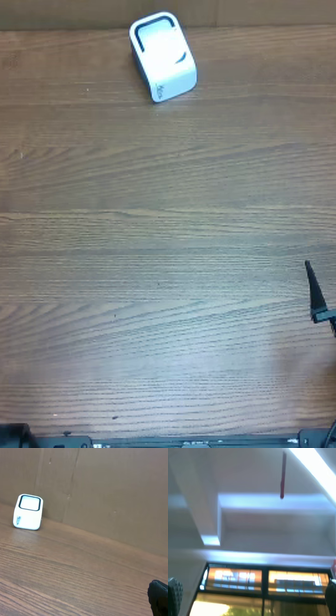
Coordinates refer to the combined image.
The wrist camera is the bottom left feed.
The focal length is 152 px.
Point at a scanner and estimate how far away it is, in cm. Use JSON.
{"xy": [28, 512], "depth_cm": 50.7}
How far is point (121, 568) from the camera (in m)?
0.46
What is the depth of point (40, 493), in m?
0.63
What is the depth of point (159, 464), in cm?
50.0
